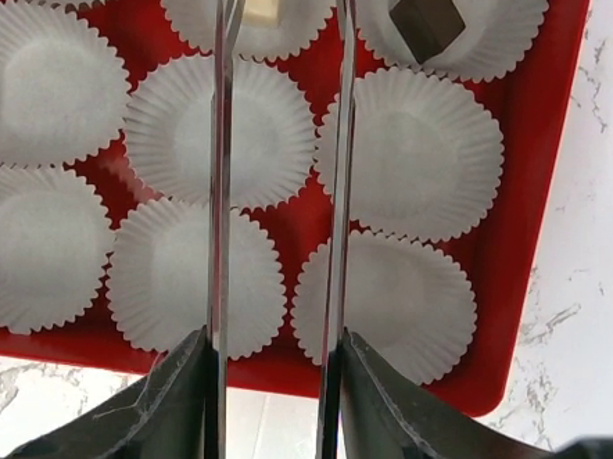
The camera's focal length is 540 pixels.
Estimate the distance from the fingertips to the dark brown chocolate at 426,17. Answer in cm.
15.1 cm.
